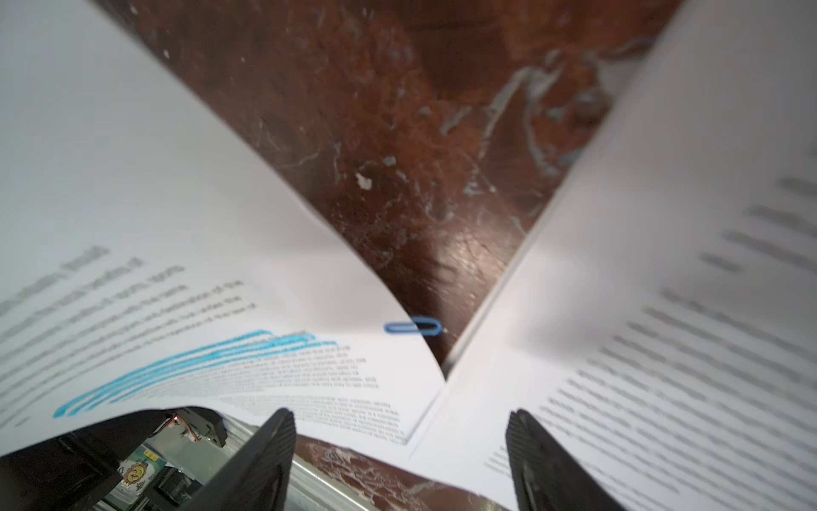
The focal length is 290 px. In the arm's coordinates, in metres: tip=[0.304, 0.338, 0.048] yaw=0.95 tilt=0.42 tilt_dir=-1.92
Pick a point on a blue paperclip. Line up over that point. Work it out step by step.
Blue paperclip: at (412, 328)
Spot straight below the gripper: (435, 336)
Error right in the picture ≈ -0.011 m
Error up in the picture ≈ 0.001 m
Picture right, in the arm's axes = (cos(yaw), sin(yaw)) = (cos(0.95), sin(0.95)) = (0.582, 0.813)
Picture up, in the arm's axes = (-sin(yaw), cos(yaw)) = (-0.813, 0.582)
Move = error right × picture right + error up × picture up = -0.011 × (0.582, 0.813) + 0.001 × (-0.813, 0.582) = (-0.007, -0.008) m
Target = tip + move = (0.304, 0.338) + (-0.007, -0.008) = (0.297, 0.330) m
Distance to move = √((-0.007)² + (-0.008)²) = 0.011 m
Already lined up (within 0.02 m)? 0.011 < 0.02, so yes
